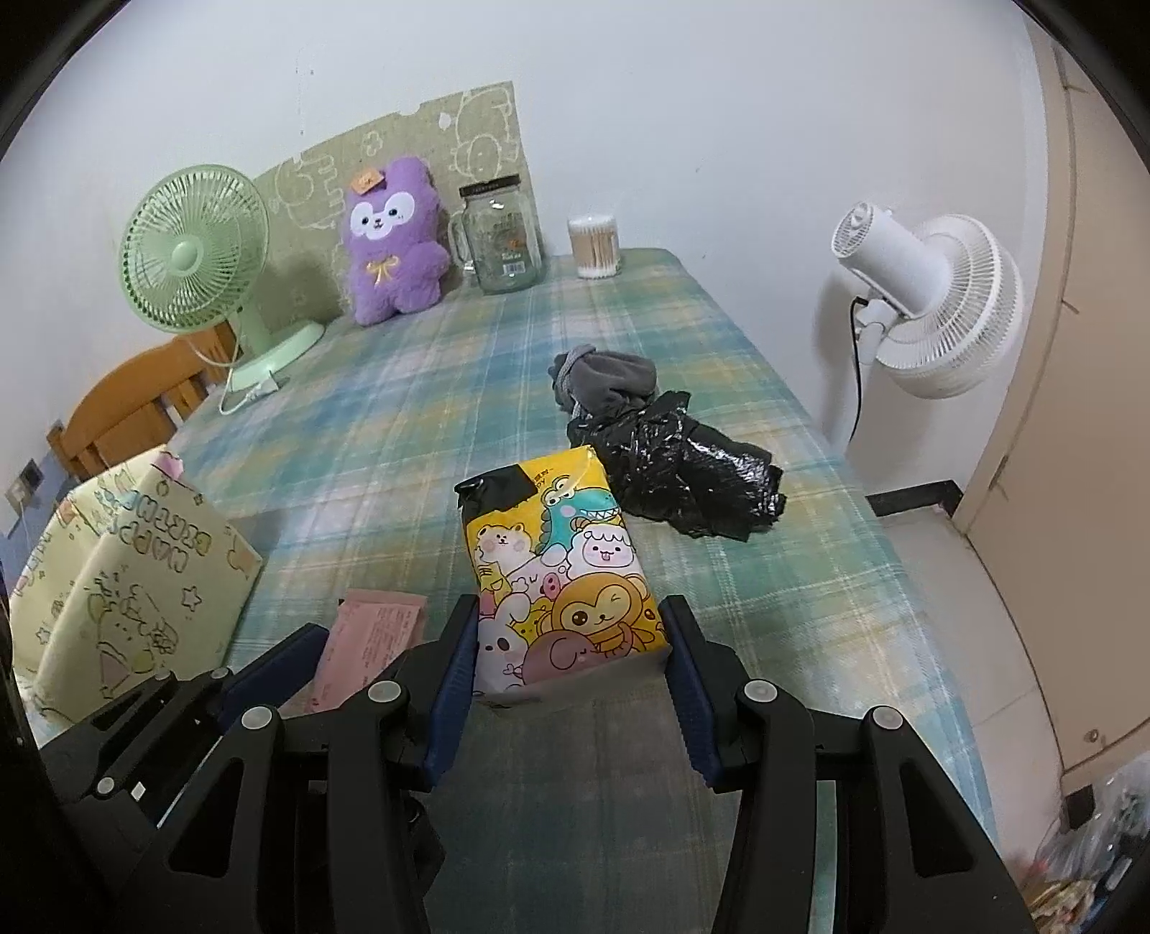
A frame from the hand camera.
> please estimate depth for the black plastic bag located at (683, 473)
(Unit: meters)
0.181 meters
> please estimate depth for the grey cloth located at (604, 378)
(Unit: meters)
0.233 meters
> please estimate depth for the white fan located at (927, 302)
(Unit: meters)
0.389 meters
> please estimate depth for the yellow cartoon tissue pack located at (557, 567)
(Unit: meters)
0.114 meters
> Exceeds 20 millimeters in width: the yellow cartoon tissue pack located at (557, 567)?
yes
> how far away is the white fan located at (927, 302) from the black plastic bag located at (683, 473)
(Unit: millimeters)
518 millimeters
